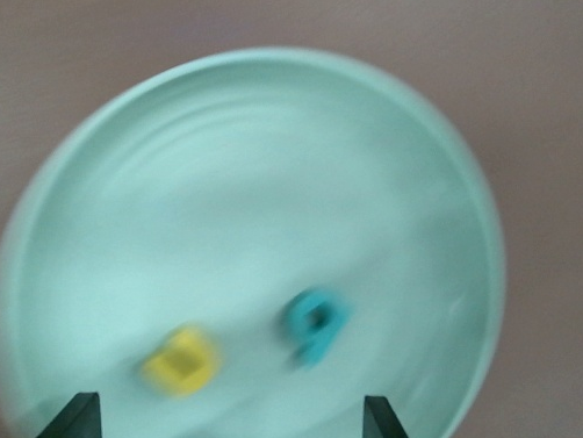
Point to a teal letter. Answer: (314, 323)
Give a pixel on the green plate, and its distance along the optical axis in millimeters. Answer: (239, 194), 183 mm
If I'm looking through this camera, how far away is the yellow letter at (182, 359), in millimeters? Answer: 179
